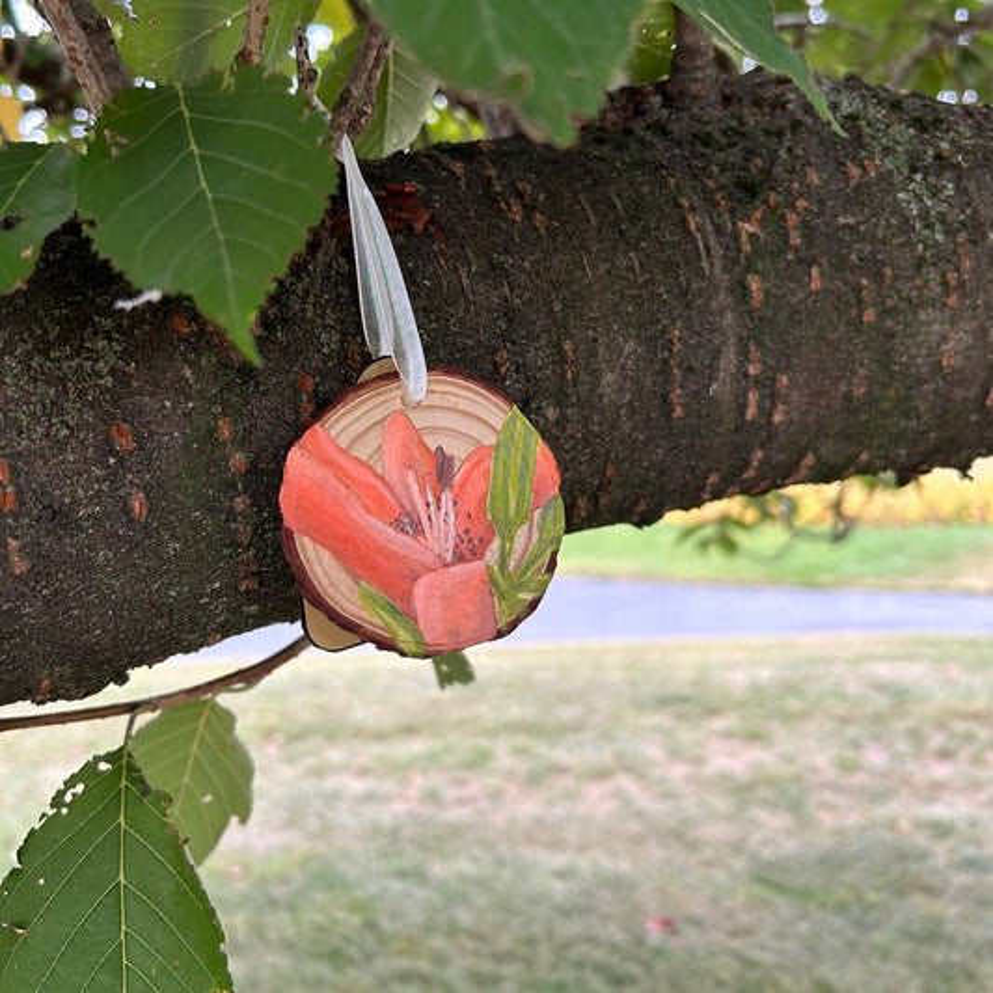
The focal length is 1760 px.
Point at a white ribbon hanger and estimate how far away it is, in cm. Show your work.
Pixel: (382, 285)
Edge pixels: (341, 138), (414, 403)
Apparent span = √((414 - 341)² + (403 - 138)²) = 275 px
Physical span ≈ 7.6 cm
Distance = focal length · physical span / apparent span = 1760 · 7.6 / 275 = 48.6 cm
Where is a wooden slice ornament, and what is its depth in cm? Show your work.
Pixel: (414, 489)
Edge pixels: (347, 138), (440, 652)
Apparent span = √((440 - 347)² + (652 - 138)²) = 522 px
Physical span ≈ 14.4 cm
Distance = focal length · physical span / apparent span = 1760 · 14.4 / 522 = 48.6 cm
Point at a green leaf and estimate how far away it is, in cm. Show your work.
Pixel: (205, 189)
Edge pixels: (142, 285), (280, 84)
Apparent span = √((280 - 142)² + (285 - 84)²) = 244 px
Physical span ≈ 5.7 cm
Distance = focal length · physical span / apparent span = 1760 · 5.7 / 244 = 41.1 cm
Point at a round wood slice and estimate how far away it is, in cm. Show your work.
Pixel: (362, 438)
Edge pixels: (328, 647), (455, 375)
Apparent span = √((455 - 328)² + (647 - 375)²) = 300 px
Physical span ≈ 8.3 cm
Distance = focal length · physical span / apparent span = 1760 · 8.3 / 300 = 48.7 cm
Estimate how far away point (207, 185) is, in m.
0.409
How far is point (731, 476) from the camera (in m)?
0.611
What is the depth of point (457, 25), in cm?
32.4
